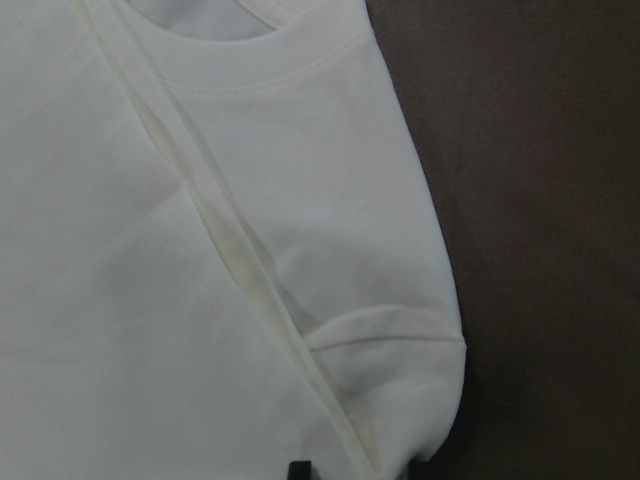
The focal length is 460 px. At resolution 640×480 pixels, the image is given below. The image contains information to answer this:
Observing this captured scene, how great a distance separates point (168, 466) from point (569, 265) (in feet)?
0.51

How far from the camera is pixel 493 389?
14.9 centimetres

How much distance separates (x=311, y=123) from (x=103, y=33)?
10.4 centimetres

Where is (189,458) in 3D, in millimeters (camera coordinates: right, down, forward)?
(-47, 79, 166)

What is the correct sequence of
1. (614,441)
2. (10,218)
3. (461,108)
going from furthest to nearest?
(10,218) > (461,108) > (614,441)

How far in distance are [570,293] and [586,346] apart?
0.02m

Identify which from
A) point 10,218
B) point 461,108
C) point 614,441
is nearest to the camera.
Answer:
point 614,441

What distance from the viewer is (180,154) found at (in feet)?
0.60

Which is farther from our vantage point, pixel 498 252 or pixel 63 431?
pixel 63 431

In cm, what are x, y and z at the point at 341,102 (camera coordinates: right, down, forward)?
(0.8, -5.1, 17.3)

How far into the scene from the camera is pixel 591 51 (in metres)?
0.16

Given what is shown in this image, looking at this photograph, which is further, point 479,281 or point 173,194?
point 173,194

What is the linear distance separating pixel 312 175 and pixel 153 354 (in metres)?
0.09

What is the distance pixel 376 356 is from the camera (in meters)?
0.16

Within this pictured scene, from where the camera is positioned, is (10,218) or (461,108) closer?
(461,108)

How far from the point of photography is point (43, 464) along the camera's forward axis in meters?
0.18

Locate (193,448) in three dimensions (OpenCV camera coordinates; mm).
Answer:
(-46, 76, 166)

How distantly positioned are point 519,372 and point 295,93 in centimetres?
12.6

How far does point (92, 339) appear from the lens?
0.18 meters

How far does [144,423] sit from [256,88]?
0.13m

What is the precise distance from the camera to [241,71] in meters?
0.18

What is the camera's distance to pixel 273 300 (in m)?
0.17

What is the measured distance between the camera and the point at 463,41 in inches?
6.56
